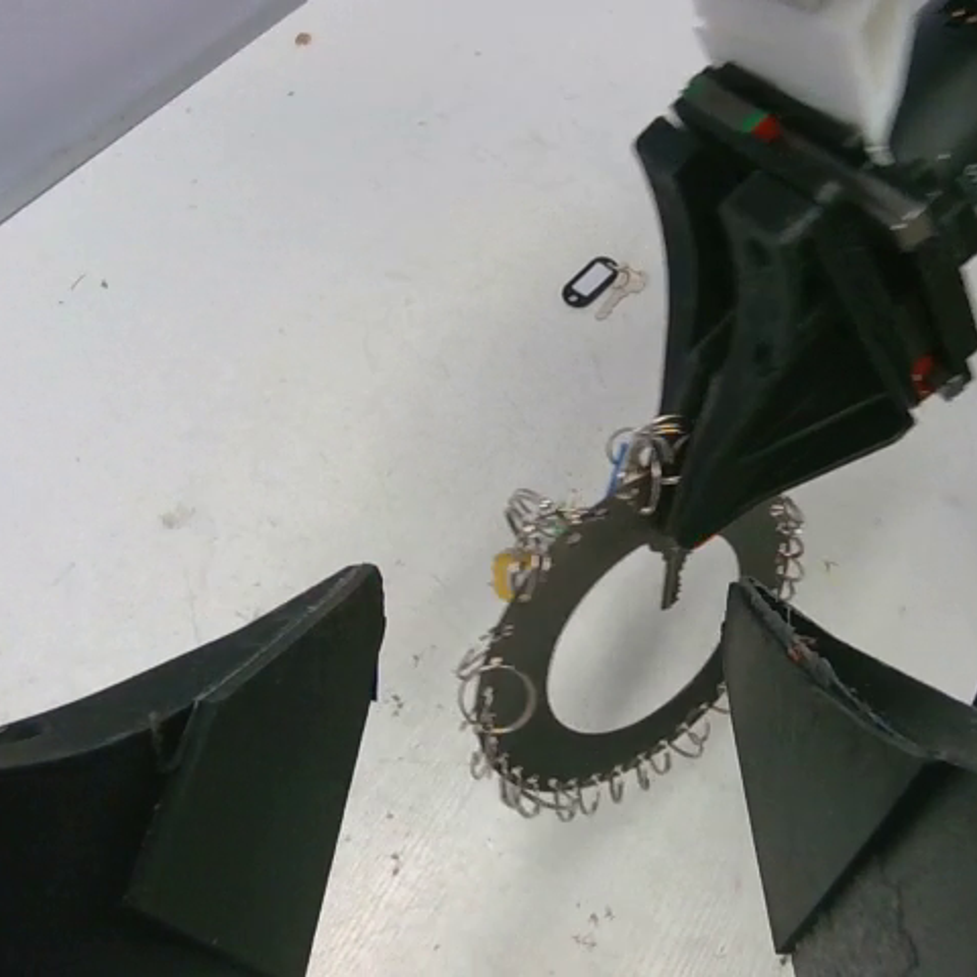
What's the approach-axis offset to the key at (631,279) from the fingertips?
A) 39.3 cm B) 67.7 cm
A
Is the key at (631,279) to the gripper's left or to its right?
A) left B) right
B
